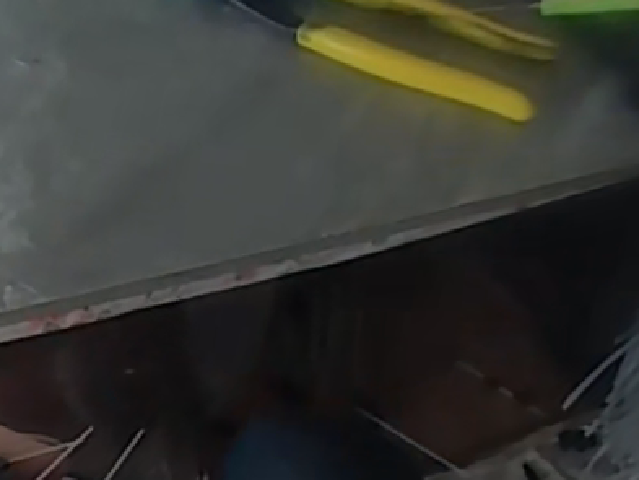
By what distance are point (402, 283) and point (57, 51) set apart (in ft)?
2.731

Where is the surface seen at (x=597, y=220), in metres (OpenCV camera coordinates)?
(0.327, -0.022, 1.159)

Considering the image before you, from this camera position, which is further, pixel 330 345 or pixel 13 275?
pixel 330 345

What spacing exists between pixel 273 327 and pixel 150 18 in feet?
2.581

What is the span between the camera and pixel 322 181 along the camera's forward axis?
1.269 feet

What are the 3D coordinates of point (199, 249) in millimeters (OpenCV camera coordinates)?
(-47, 4, 370)

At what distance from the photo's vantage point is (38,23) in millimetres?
437

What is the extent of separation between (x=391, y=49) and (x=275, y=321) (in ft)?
2.607

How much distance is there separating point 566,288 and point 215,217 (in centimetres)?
86.6

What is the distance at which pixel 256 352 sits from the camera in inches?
46.74

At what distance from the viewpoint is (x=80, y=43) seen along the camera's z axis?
1.411 feet

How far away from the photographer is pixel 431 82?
16.76 inches

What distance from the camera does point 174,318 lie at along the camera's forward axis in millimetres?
1052

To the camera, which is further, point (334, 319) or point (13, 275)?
point (334, 319)

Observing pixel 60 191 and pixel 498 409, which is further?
pixel 498 409

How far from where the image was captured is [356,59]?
0.431m

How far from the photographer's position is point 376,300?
1221 mm

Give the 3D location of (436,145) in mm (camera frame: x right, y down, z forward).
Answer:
(49, -39, 408)

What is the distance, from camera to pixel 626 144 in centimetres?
42.0

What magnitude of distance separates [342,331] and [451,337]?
0.448ft

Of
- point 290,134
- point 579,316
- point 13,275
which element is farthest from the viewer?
point 579,316

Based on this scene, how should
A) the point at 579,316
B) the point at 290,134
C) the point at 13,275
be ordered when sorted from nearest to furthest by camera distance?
the point at 13,275, the point at 290,134, the point at 579,316

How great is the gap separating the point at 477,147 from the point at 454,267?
2.669 ft
